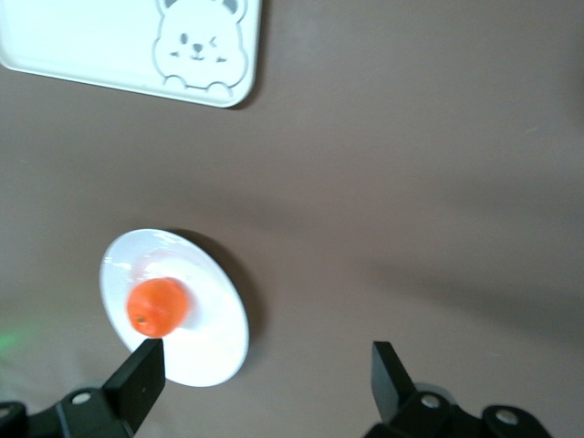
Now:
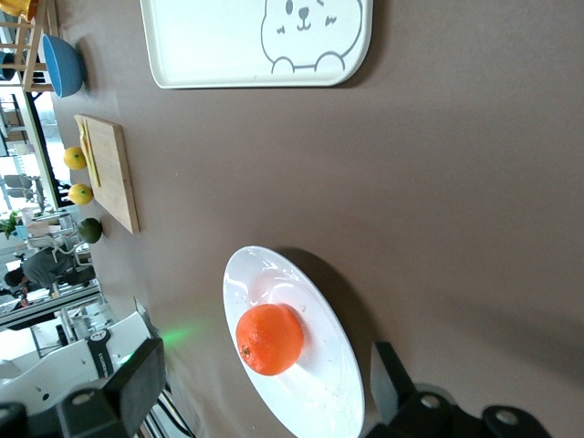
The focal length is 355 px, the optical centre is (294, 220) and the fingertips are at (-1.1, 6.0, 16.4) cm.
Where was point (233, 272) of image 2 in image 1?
[116, 255]
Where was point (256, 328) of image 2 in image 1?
[149, 298]
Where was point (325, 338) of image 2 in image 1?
[211, 300]
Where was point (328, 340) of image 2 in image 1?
[212, 300]
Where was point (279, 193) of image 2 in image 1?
[166, 184]
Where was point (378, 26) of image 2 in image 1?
[258, 73]
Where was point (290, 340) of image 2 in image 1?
[178, 305]
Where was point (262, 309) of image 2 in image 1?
[152, 283]
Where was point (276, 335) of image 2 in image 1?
[167, 302]
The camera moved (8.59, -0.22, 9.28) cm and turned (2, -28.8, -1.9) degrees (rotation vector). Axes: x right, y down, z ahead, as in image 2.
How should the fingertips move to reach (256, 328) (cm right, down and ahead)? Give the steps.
Match in image 1: (149, 298)
Lens distortion: small
With the camera's turn undone = (149, 298) rotated by (-2, 28.8, 1.9) degrees = (332, 304)
Parallax in x = 332 − 256 = 76 px
Pixels from centre = 332 − 294 = 38 px
Depth = (focal length × move right − pixels from centre × move ahead) ÷ parallax = (355 × 8.59 − 38 × 9.28) ÷ 76 = (3049.45 − 352.64) ÷ 76 = 2696.81 ÷ 76 = 35.5 cm
Right of the camera = (x − centre x) × depth ÷ focal length = (256 − 294) × 35.5 ÷ 355 = -3.8 cm
Down from the camera = (y − centre y) × depth ÷ focal length = (328 − 220) × 35.5 ÷ 355 = 10.8 cm
Offset = (right, down, depth) − fingertips = (-3.8, 10.8, 35.5) − (-1.1, 6.0, 16.4) = (-2.7, 4.8, 19.1) cm
Between the fingers? no
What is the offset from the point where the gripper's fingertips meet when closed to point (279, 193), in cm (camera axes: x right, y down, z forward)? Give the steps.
Match in image 1: (166, 184)
Lens distortion: small
With the camera's turn undone = (166, 184) rotated by (-2, 28.8, 1.9) degrees = (351, 197)
Parallax in x = 351 − 279 = 72 px
Pixels from centre = 351 − 294 = 57 px
Depth = (focal length × move right − pixels from centre × move ahead) ÷ parallax = (355 × 8.59 − 57 × 9.28) ÷ 72 = (3049.45 − 528.96) ÷ 72 = 2520.49 ÷ 72 = 35.0 cm
Right of the camera = (x − centre x) × depth ÷ focal length = (279 − 294) × 35.0 ÷ 355 = -1.5 cm
Down from the camera = (y − centre y) × depth ÷ focal length = (193 − 220) × 35.0 ÷ 355 = -2.7 cm
Offset = (right, down, depth) − fingertips = (-1.5, -2.7, 35.0) − (-1.1, 6.0, 16.4) = (-0.4, -8.7, 18.6) cm
Between the fingers? no
